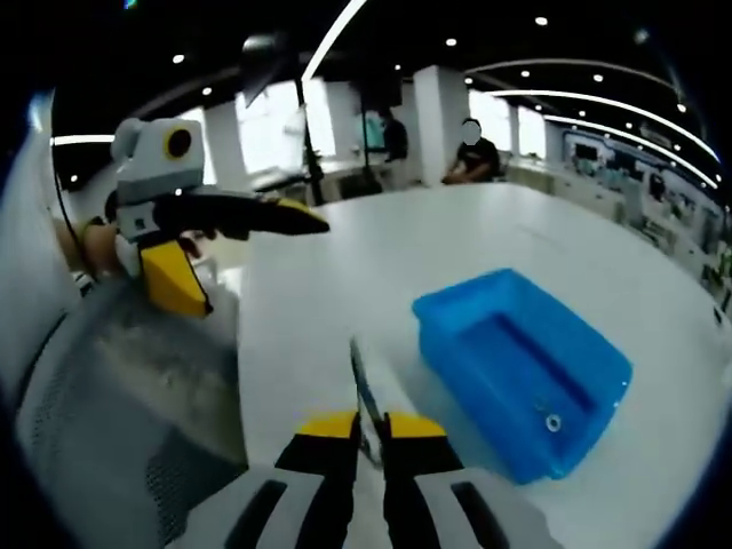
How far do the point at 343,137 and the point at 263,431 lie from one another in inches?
176.89

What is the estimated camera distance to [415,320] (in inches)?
9.92

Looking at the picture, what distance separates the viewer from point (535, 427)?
5.15 inches

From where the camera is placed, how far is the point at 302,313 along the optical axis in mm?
280

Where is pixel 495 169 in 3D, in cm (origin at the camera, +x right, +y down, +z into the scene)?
(123.1, -121.2, 188.9)

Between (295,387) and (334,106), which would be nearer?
(295,387)

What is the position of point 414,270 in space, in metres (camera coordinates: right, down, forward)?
(0.065, -0.034, 0.337)

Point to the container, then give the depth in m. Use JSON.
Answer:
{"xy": [522, 367], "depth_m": 0.178}

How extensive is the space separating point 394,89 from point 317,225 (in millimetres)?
1870

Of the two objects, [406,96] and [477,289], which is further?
[406,96]

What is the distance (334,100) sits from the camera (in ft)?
10.365

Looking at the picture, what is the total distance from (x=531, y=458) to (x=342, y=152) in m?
4.512

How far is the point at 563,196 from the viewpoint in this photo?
1815 mm

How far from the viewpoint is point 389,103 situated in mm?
1403

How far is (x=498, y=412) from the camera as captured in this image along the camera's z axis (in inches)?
4.64

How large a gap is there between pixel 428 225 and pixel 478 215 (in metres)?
0.161

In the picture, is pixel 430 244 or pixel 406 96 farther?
pixel 406 96

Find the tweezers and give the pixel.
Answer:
(367, 388)

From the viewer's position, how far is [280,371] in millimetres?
210
